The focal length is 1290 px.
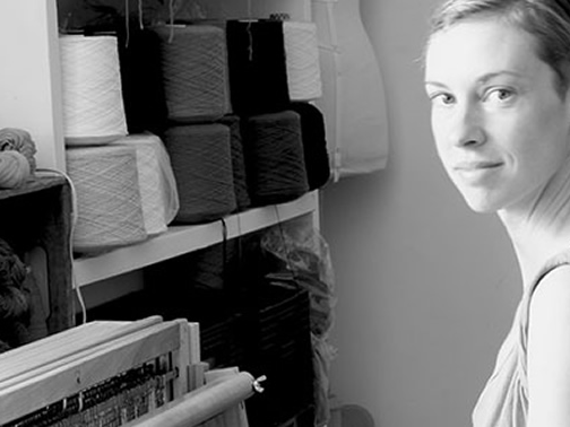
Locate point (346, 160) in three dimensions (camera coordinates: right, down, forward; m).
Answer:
(0.17, -0.14, 3.51)

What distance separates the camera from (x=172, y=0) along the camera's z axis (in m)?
2.87

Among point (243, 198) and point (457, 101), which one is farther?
point (243, 198)

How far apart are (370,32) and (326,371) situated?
1138mm

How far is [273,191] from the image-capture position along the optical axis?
2.96 metres

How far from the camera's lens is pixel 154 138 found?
2.48 meters

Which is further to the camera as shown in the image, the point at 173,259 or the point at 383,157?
the point at 383,157

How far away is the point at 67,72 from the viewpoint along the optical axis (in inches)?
87.6

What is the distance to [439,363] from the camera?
3.98m

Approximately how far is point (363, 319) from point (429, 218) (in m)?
0.37

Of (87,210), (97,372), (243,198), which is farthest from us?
(243,198)

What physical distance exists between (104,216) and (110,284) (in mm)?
734

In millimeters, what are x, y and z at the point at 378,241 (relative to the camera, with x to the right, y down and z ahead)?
(282, 84, 3912)

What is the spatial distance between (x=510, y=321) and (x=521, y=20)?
3071 millimetres

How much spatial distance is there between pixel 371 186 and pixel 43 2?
186 centimetres

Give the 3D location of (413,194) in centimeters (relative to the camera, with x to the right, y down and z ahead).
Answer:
(38, -6, 388)

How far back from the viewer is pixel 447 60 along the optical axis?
101 centimetres

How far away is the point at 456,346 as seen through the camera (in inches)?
156

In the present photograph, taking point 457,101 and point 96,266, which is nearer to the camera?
point 457,101

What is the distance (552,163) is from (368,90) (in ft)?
8.19

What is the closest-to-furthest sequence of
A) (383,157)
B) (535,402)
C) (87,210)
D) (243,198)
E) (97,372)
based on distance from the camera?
(535,402)
(97,372)
(87,210)
(243,198)
(383,157)

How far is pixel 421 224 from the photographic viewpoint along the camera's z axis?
153 inches

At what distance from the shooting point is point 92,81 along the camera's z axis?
2.24 meters
